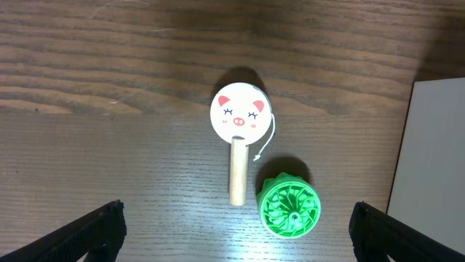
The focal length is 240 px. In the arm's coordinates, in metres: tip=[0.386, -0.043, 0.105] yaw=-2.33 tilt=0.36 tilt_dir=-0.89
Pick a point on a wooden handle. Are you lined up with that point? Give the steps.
Wooden handle: at (240, 148)
Spot straight below the gripper: (226, 156)
Error right in the image: about 0.010 m
Error up in the image: about 0.010 m
Image right, in the arm's axes = (cos(yaw), sin(yaw)) = (cos(-2.33), sin(-2.33)) = (-0.688, -0.725)
Image up, in the arm's axes = (-sin(yaw), cos(yaw)) = (0.725, -0.688)
Move = error right * image right + error up * image up = 0.010 * (-0.688, -0.725) + 0.010 * (0.725, -0.688) = (0.000, -0.014) m
Target = tip + move = (0.386, -0.043) + (0.000, -0.014) = (0.386, -0.057) m
Distance to move = sqrt(0.000^2 + (-0.014)^2) = 0.014 m
Lined up (within 0.02 m)? 0.014 < 0.02, so yes
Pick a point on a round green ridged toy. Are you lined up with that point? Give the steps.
Round green ridged toy: at (288, 199)
Spot straight below the gripper: (226, 156)
Error right in the image: about 0.049 m
Error up in the image: about -0.031 m
Image right, in the arm's axes = (cos(yaw), sin(yaw)) = (cos(-2.33), sin(-2.33)) = (-0.688, -0.725)
Image up, in the arm's axes = (-sin(yaw), cos(yaw)) = (0.725, -0.688)
Move = error right * image right + error up * image up = 0.049 * (-0.688, -0.725) + (-0.031) * (0.725, -0.688) = (-0.056, -0.014) m
Target = tip + move = (0.386, -0.043) + (-0.056, -0.014) = (0.330, -0.057) m
Distance to move = sqrt((-0.056)^2 + (-0.014)^2) = 0.058 m
Lined up (within 0.02 m)? 0.058 >= 0.02, so no
